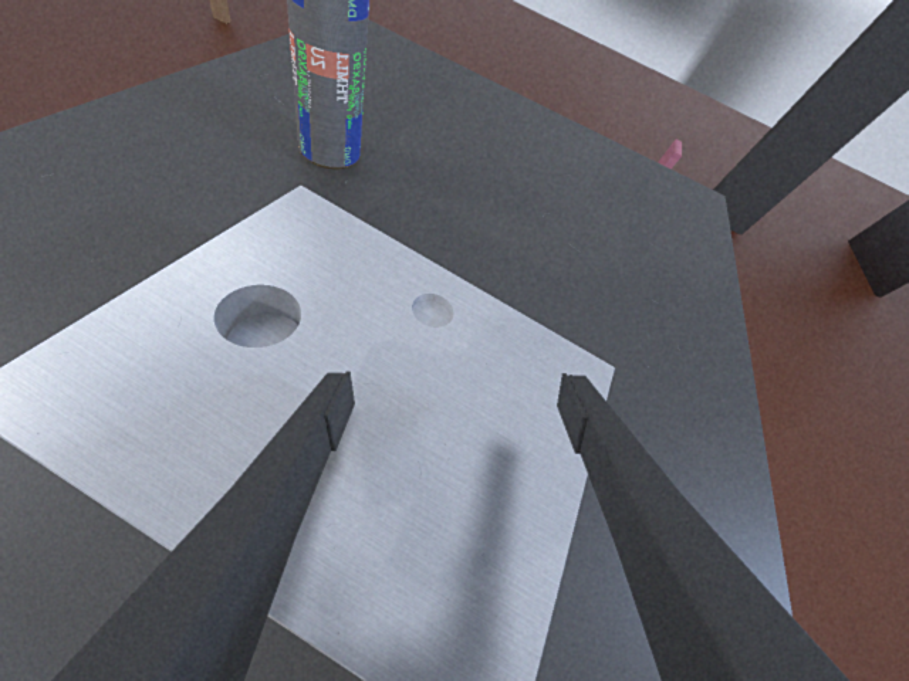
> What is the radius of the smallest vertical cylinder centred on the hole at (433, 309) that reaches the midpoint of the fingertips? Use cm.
5.4 cm
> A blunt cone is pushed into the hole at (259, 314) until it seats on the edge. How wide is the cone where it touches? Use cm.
3.4 cm
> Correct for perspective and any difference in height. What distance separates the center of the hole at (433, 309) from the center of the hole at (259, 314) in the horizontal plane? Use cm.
7.8 cm
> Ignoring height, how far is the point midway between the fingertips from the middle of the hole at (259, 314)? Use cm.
8.9 cm
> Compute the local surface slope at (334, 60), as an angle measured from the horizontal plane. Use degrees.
90°
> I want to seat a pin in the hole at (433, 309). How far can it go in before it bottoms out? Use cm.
0.6 cm
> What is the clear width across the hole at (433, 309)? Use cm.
2.1 cm
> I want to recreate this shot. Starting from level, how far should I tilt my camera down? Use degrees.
53°
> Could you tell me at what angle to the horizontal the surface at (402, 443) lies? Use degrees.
0°
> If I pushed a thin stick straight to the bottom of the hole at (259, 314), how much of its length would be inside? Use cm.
2.2 cm
